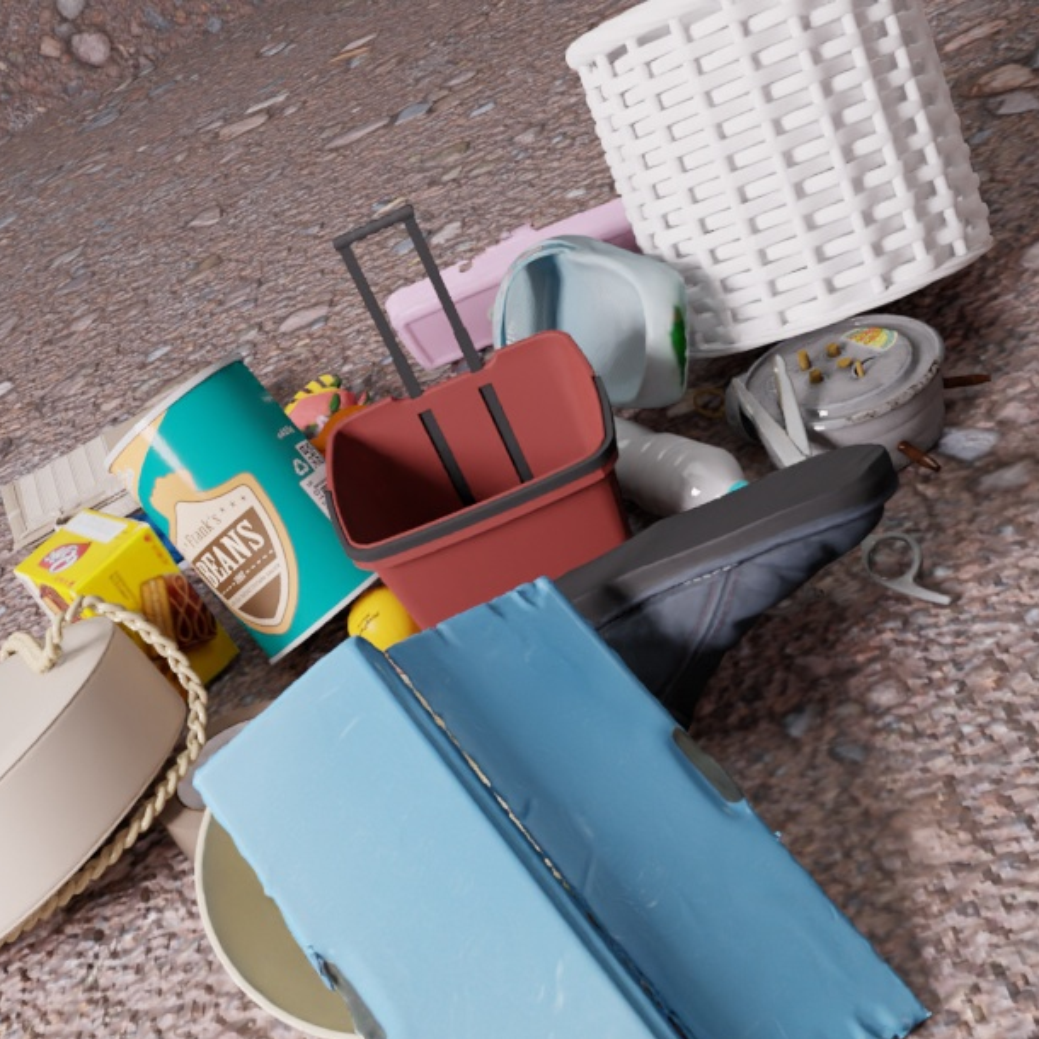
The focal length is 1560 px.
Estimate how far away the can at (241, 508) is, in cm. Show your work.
Edge pixels: (160, 395), (338, 614)
True span ~ 15.8 cm
Span in pixels = sqrt((338 - 160)**2 + (614 - 395)**2) = 282 px
Depth = focal length * true span / span in pixels = 1560 * 15.8 / 282 = 87.4 cm
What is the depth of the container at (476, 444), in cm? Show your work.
Edge pixels: (415, 212), (415, 621)
True span ~ 20.4 cm
Span in pixels = 621 - 212 = 409 px
Depth = focal length * true span / span in pixels = 1560 * 20.4 / 409 = 77.8 cm
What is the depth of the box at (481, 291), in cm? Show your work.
Edge pixels: (399, 339), (630, 223)
True span ~ 18.6 cm
Span in pixels = sqrt((630 - 399)**2 + (339 - 223)**2) = 258 px
Depth = focal length * true span / span in pixels = 1560 * 18.6 / 258 = 112.5 cm
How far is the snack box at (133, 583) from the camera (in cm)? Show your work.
Edge pixels: (21, 561), (238, 654)
True span ~ 13.9 cm
Span in pixels = sqrt((238 - 21)**2 + (654 - 561)**2) = 236 px
Depth = focal length * true span / span in pixels = 1560 * 13.9 / 236 = 91.9 cm
